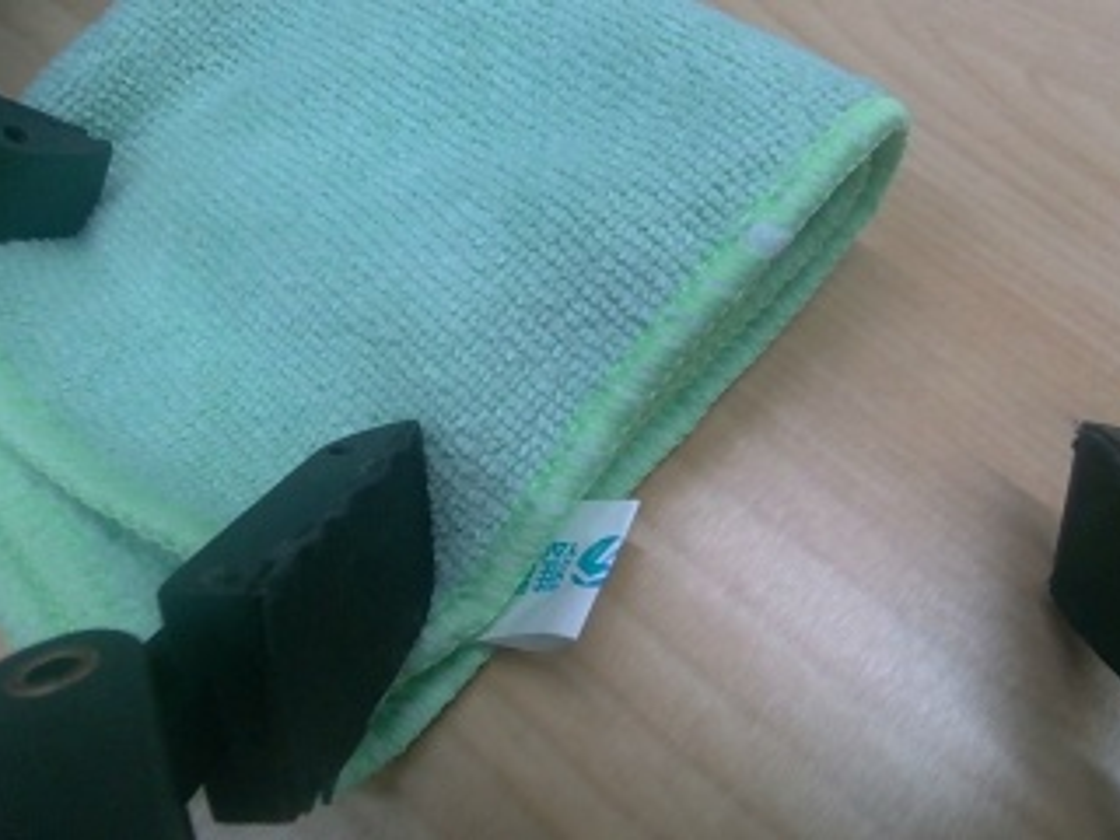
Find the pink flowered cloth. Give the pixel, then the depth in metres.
I'd need a view that shows the pink flowered cloth, and this one doesn't.
Camera distance of the white label (metres)? Answer in a sentence.
The depth at the white label is 0.088m.
